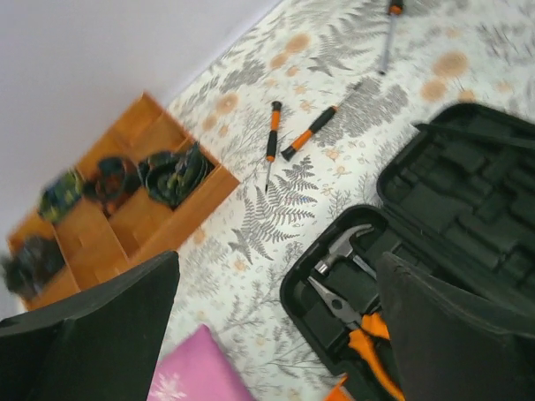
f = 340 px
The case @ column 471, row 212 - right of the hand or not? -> Yes
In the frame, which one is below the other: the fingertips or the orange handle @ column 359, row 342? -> The orange handle @ column 359, row 342
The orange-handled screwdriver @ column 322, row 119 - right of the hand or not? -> Yes
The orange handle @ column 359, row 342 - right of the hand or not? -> Yes
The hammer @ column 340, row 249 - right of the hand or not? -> Yes
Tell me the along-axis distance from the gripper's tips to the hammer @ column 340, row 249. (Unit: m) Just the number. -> 0.122
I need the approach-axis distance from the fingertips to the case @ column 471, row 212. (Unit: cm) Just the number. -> 13.2
